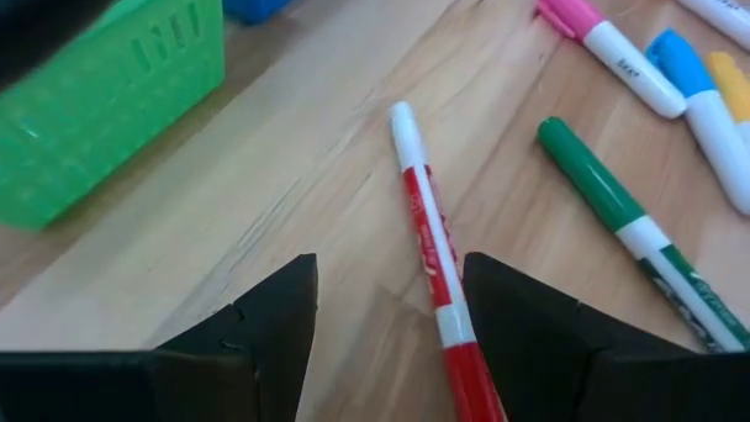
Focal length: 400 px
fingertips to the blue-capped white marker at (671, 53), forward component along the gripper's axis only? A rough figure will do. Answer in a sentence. The blue-capped white marker at (671, 53) lies ahead of the gripper tips, along the gripper axis, by 8 centimeters.
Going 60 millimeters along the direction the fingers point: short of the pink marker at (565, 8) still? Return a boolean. true
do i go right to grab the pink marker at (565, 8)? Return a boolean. true
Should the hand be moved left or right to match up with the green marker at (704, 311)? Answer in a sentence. Aligning the TCP with the green marker at (704, 311) requires a shift to the right.
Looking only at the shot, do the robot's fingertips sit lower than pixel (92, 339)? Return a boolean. False.
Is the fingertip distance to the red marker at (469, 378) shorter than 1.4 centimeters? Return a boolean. false
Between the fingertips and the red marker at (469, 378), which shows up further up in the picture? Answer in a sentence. In the picture, the fingertips appear further up.
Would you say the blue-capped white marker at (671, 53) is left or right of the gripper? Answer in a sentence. With the gripper as reference, the blue-capped white marker at (671, 53) sits to the right.
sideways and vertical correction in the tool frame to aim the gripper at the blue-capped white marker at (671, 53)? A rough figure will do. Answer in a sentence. To line the gripper up with the blue-capped white marker at (671, 53) in its own frame, it should move 12 centimeters to the right and 6 centimeters up.
